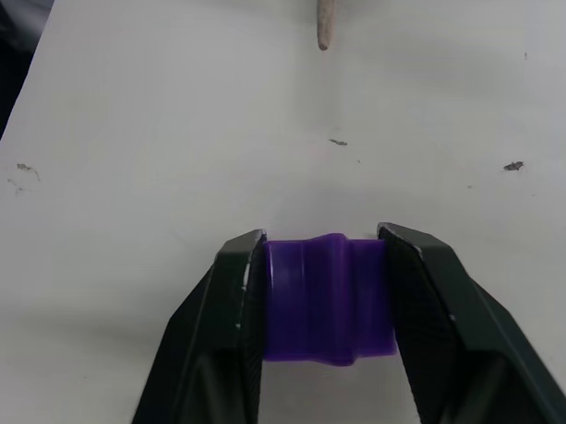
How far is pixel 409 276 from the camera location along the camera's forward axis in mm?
75

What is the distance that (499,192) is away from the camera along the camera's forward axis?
120 mm

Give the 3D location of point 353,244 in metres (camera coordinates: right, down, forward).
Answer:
(0.017, 0.008, 0.088)

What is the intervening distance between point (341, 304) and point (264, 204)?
1.69 inches

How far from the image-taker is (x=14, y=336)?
97 millimetres

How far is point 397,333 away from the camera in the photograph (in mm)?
83

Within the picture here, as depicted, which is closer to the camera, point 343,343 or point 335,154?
point 343,343

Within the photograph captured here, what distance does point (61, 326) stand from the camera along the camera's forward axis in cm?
9.9

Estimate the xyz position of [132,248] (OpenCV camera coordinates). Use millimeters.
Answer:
(-44, 11, 105)

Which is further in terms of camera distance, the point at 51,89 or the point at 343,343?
the point at 51,89

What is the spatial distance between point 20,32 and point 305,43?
290mm

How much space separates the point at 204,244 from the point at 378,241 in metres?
0.050

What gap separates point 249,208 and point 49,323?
63mm

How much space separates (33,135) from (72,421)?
83 millimetres

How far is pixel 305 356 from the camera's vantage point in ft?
0.271

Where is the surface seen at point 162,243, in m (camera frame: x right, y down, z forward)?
(-0.035, 0.009, 0.106)

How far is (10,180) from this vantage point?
0.107 metres

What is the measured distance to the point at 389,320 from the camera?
0.085 metres

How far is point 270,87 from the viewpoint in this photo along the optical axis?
121mm

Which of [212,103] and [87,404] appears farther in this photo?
[212,103]

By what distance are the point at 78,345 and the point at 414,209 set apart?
10.5 centimetres
